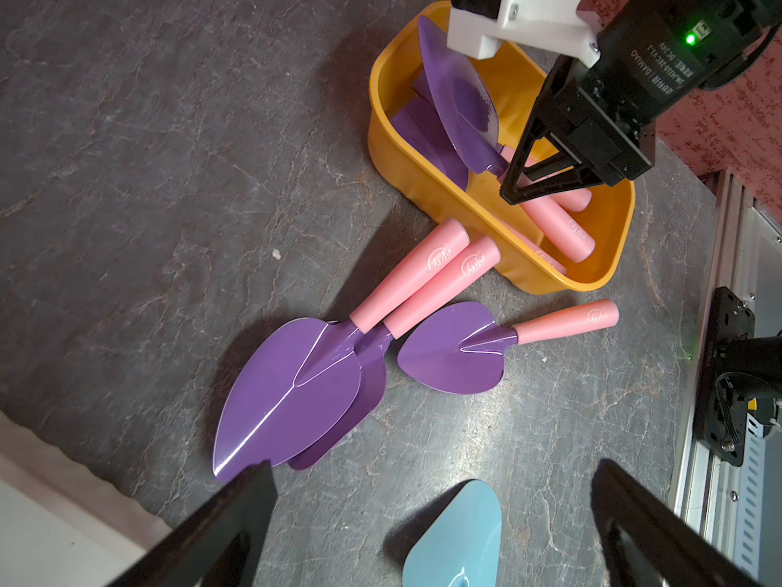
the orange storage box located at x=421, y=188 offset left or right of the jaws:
Left 0.6 cm
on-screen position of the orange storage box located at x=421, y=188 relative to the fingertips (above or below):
Above
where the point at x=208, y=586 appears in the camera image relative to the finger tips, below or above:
Below
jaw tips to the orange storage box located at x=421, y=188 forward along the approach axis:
20.3 cm
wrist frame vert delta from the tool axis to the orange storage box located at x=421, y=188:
Up 3.9 cm
